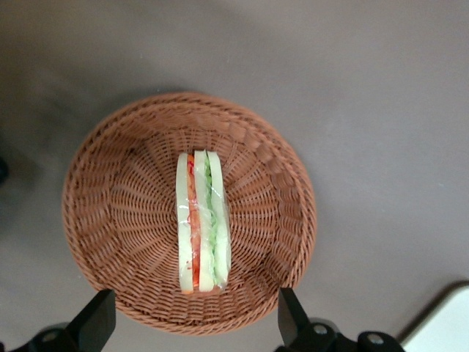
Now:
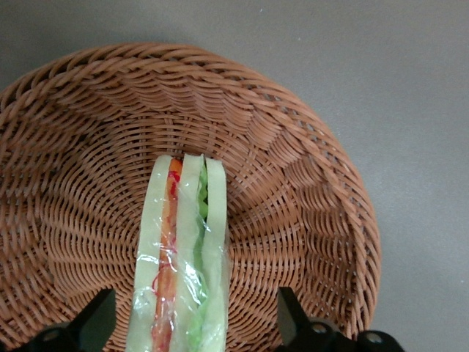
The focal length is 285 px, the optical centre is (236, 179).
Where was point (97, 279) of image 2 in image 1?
[149, 238]
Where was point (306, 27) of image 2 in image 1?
[256, 66]
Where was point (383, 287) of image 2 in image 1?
[333, 221]
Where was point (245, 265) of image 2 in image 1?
[240, 215]
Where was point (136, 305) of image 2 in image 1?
[180, 229]
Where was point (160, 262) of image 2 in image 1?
[190, 208]
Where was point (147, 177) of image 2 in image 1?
[174, 168]
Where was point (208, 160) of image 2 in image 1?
[208, 152]
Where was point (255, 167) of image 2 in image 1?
[237, 154]
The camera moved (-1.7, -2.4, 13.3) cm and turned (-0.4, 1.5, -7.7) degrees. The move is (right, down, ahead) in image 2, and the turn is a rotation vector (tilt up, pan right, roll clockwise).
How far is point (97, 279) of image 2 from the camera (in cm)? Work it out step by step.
Match in image 1: (149, 238)
Lens distortion: small
With the camera's turn undone = (149, 238) rotated by (0.4, -1.5, 7.7) degrees = (134, 224)
Disparity in y = 224 - 279 = -55 px
Pixels from centre = 224 - 179 = 45 px
Depth = (focal length * move down - pixels from centre * move ahead) / disparity = (285 * (-2.4) - 45 * 13.3) / (-55) = (-684 - 598.5) / (-55) = -1282.5 / (-55) = 23.3 cm
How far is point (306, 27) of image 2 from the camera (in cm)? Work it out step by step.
Match in image 1: (256, 66)
Lens distortion: small
With the camera's turn undone = (256, 66) rotated by (0.4, -1.5, 7.7) degrees = (264, 67)
Disparity in x = 264 - 306 = -42 px
Pixels from centre = 264 - 236 = 28 px
Depth = (focal length * move right - pixels from centre * move ahead) / disparity = (285 * (-1.7) - 28 * 13.3) / (-42) = (-484.5 - 372.4) / (-42) = -856.9 / (-42) = 20.4 cm
